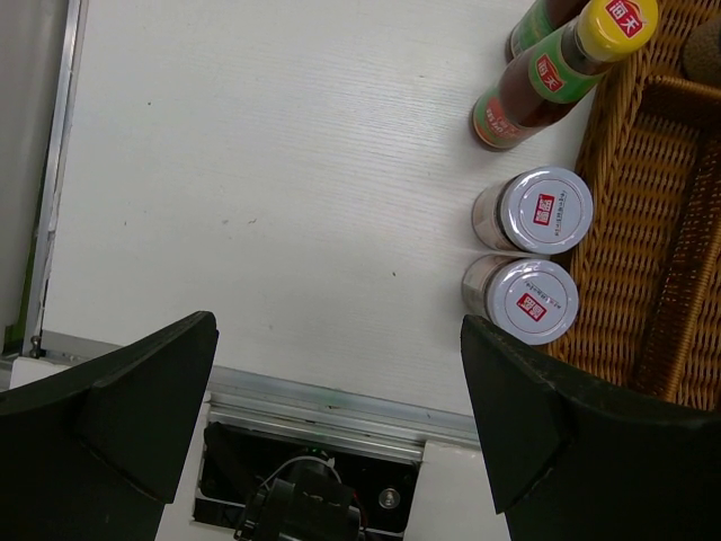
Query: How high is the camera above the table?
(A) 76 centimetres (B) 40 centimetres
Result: B
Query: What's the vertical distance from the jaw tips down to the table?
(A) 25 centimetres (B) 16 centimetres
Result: A
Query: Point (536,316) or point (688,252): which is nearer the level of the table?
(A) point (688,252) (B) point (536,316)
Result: A
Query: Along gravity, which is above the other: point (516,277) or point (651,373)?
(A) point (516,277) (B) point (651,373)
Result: A
